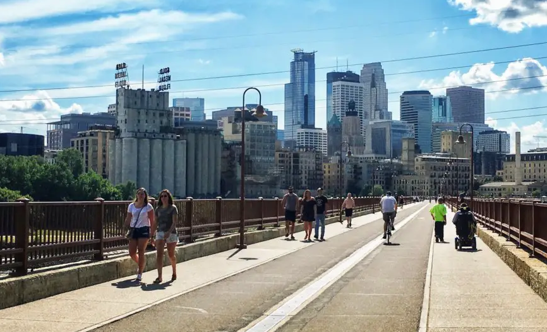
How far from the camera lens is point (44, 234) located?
41.7 ft

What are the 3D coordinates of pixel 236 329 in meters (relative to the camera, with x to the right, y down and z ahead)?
(-0.50, 2.21, 9.77)

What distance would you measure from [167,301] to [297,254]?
969cm

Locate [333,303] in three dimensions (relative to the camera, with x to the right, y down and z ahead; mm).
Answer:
(995, 2288, 12042)

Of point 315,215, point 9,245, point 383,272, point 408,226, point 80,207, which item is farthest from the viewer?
point 408,226

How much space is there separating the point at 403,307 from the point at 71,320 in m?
5.16

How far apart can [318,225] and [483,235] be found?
6416mm

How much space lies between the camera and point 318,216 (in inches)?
1132

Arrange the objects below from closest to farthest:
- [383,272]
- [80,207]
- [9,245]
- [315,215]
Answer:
[9,245]
[80,207]
[383,272]
[315,215]

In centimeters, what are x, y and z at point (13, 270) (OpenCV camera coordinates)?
(-420, 169, 1181)

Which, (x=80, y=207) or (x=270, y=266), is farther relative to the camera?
(x=270, y=266)

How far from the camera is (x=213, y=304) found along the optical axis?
1187 cm

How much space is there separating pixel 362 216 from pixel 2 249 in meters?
47.7

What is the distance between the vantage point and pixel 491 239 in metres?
23.6

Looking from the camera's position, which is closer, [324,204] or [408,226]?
[324,204]

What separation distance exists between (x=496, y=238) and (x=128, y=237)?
13.3m

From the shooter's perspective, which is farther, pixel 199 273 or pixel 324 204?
pixel 324 204

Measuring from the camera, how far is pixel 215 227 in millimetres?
22428

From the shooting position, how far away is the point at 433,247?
24.6 meters

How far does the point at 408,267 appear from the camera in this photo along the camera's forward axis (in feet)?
59.2

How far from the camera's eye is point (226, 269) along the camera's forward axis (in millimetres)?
17275

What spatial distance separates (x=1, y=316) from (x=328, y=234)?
891 inches

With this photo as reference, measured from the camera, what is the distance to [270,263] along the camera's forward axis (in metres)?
18.8
